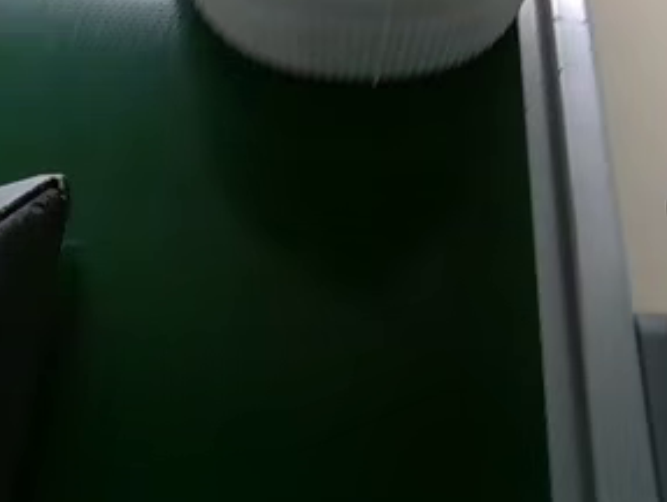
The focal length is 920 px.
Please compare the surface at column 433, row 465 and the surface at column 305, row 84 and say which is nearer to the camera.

surface at column 433, row 465

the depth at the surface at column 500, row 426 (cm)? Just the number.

10

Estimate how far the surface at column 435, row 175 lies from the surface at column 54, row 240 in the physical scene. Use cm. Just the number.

5

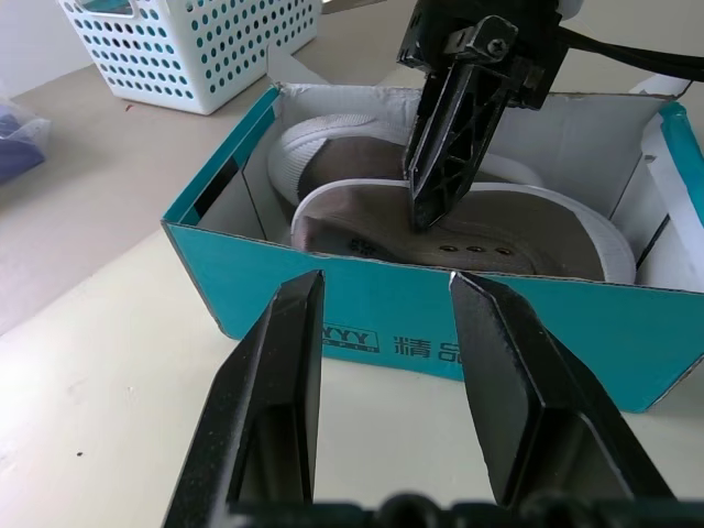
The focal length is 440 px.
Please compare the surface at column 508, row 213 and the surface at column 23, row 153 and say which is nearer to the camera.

surface at column 508, row 213

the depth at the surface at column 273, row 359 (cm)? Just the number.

7

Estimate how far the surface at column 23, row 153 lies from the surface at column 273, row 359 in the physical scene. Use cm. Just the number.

37

